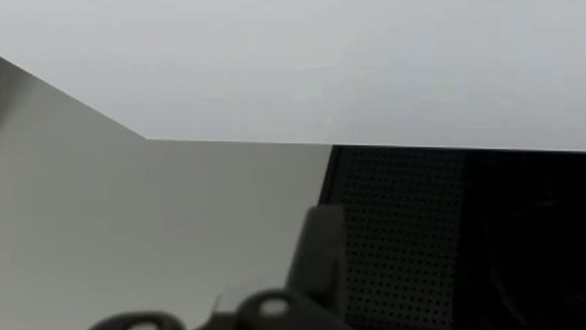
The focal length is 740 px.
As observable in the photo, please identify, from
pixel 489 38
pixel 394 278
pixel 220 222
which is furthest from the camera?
pixel 220 222

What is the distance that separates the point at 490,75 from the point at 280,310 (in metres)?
0.31

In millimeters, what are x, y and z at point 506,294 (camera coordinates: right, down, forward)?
(153, 94, 520)

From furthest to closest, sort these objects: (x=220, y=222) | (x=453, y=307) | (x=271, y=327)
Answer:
(x=220, y=222), (x=453, y=307), (x=271, y=327)

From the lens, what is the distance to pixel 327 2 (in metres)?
0.37

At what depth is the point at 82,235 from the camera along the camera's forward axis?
110.2 cm

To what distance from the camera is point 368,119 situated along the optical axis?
0.50 m

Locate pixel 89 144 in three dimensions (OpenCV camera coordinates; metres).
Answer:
(-0.290, -0.030, 1.139)

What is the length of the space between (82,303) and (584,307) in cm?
75.4

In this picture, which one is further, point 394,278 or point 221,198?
point 221,198

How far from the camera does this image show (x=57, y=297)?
43.11 inches

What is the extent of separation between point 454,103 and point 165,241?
66.7cm

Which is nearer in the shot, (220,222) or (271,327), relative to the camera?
(271,327)

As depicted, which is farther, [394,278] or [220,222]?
[220,222]

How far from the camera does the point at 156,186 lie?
106.7cm

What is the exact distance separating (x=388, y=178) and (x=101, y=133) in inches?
18.80

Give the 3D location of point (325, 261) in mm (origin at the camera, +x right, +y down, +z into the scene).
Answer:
(6, 17, 133)

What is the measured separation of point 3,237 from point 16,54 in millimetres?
669

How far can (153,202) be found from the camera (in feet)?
3.48

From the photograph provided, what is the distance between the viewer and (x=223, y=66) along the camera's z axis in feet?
1.57

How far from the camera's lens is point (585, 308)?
503mm

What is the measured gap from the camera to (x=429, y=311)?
0.80 m

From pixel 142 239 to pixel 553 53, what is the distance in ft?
2.59
